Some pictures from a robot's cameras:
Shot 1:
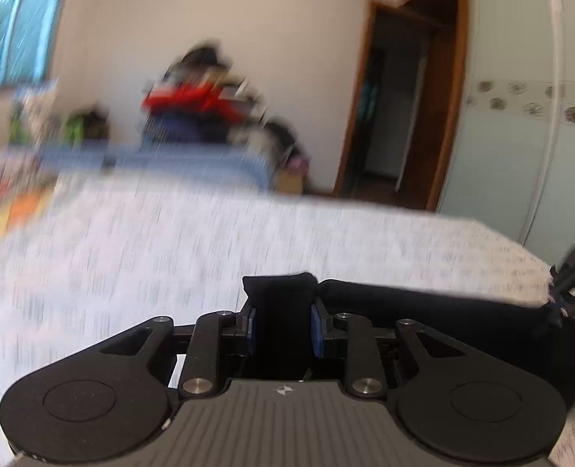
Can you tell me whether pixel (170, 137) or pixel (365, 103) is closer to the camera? pixel (170, 137)
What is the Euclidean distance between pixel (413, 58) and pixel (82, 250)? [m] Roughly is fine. 4.3
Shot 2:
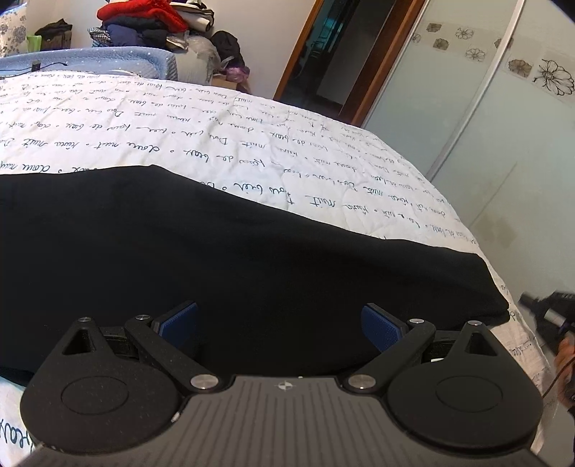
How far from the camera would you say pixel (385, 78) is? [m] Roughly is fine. 1.3
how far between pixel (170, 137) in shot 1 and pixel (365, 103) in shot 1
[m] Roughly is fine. 3.3
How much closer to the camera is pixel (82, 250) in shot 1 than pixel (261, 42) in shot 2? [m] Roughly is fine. 1.5
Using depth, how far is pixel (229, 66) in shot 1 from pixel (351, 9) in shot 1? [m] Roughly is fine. 1.3
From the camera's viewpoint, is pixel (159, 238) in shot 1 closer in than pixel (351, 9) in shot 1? Yep
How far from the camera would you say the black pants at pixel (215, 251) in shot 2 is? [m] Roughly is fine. 0.2
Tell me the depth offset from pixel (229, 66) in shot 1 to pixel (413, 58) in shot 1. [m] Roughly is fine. 1.2
